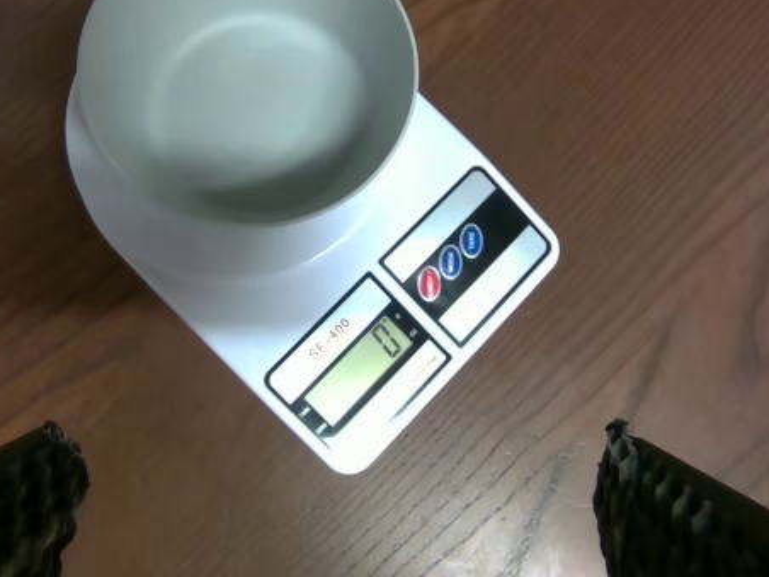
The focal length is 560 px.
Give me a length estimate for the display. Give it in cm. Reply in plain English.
It's 5 cm long.

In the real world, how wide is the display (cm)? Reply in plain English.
I'd say 2 cm.

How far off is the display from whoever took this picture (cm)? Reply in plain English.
Somewhere near 25 cm.

